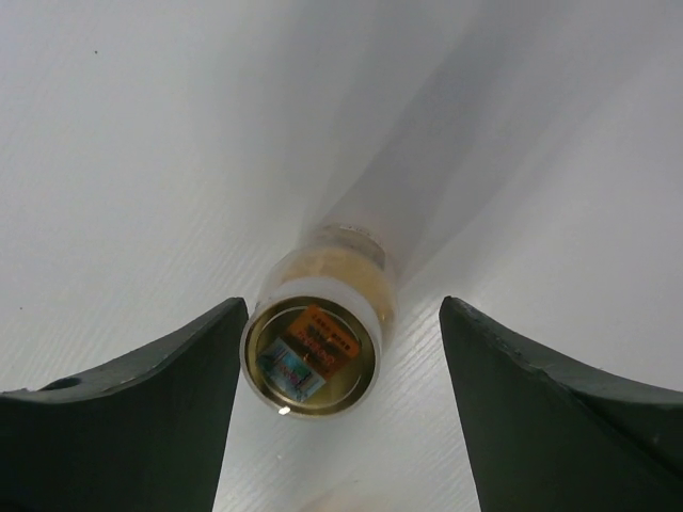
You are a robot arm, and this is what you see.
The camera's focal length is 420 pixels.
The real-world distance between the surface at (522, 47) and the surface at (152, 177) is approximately 18.5 cm.
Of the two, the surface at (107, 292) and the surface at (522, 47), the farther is the surface at (107, 292).
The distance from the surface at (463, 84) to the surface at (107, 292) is 21.2 cm.
